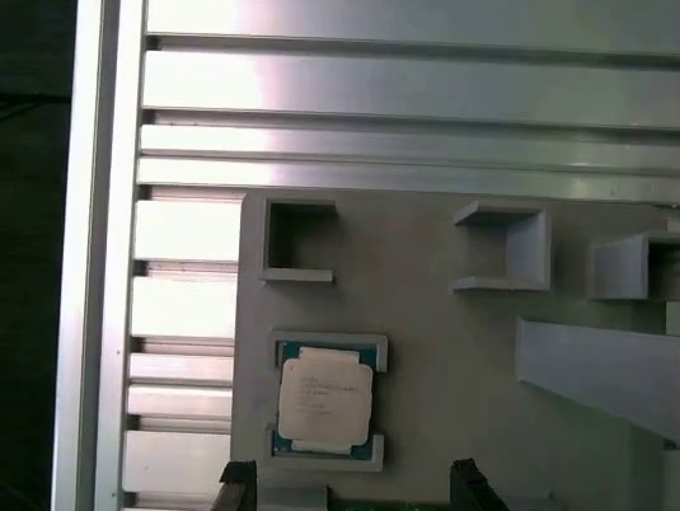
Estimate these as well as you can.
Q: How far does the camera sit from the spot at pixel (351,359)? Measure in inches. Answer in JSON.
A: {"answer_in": 9.4}
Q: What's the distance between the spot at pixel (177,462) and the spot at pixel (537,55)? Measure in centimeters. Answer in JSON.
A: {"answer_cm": 28.7}
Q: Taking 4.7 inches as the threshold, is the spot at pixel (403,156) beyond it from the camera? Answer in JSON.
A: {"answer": true}
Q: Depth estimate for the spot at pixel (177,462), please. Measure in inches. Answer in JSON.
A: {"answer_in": 9.9}
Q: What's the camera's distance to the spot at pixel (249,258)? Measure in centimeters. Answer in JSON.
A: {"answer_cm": 25.6}
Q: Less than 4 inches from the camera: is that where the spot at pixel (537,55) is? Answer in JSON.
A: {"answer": false}
